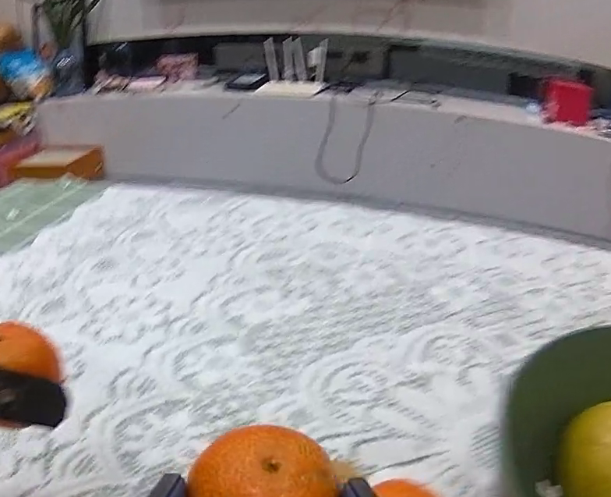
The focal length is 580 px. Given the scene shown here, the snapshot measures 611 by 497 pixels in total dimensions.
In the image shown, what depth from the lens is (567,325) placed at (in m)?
0.407

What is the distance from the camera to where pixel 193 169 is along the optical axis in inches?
77.01

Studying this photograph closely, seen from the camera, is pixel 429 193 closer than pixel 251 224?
No

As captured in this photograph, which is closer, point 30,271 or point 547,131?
point 30,271

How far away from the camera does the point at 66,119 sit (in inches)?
80.30

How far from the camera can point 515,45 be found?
171.0cm

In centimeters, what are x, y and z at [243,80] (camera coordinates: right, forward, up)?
(-19.8, 190.0, 56.6)

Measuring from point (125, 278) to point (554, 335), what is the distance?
0.341 m

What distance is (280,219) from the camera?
0.577 m

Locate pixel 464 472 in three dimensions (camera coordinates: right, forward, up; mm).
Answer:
(82, 272, -110)

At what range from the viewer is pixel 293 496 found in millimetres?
123

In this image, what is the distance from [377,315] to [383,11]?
1625 millimetres

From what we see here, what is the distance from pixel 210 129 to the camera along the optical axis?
1878 mm

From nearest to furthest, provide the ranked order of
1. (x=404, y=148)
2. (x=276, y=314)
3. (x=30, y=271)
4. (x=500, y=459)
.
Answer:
(x=500, y=459), (x=276, y=314), (x=30, y=271), (x=404, y=148)

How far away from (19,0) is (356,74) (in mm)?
1492

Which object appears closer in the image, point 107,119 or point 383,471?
point 383,471

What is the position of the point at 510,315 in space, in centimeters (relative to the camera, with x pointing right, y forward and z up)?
(15.3, 41.8, -4.6)

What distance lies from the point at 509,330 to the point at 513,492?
0.251 m

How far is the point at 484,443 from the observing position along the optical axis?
0.291m

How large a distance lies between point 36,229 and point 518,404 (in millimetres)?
523

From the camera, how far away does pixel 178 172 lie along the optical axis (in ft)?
6.487

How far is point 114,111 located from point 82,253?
62.93 inches

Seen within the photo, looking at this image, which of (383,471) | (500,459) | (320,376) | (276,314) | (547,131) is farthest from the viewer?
(547,131)
